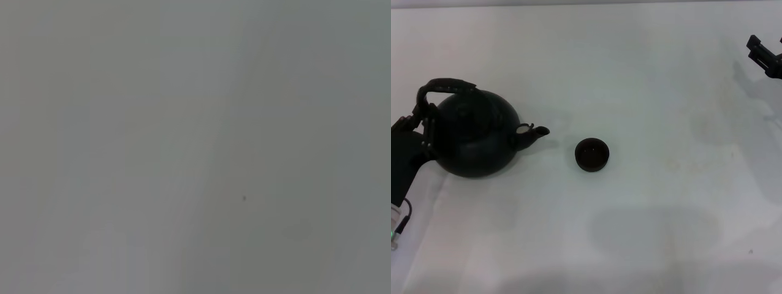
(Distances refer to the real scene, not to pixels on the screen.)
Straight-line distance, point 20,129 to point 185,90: 0.114 m.
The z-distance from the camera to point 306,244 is 0.496 m.
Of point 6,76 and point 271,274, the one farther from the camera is point 271,274.
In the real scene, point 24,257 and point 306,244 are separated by 0.203 m, point to point.
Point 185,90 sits 0.455 m from the camera.
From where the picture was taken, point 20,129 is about 0.436 m away.
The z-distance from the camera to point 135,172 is 0.460 m.
